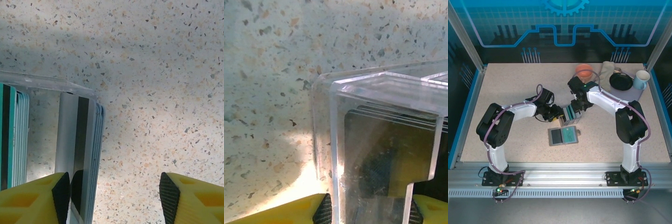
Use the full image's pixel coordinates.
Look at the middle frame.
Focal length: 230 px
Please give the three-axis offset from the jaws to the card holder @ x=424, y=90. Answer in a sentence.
To land the fingertips on the card holder @ x=424, y=90, translate the gripper 21 mm right, 43 mm up and 16 mm forward.

